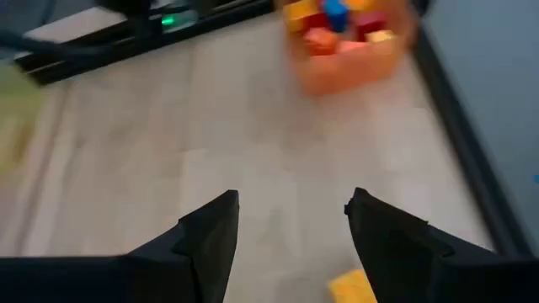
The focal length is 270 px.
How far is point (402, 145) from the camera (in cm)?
28.1
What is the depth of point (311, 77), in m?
0.312
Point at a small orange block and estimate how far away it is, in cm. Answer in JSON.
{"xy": [321, 39], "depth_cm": 32.7}
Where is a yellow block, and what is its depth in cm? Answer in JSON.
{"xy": [350, 289], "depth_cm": 22.5}
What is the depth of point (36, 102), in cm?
48.3
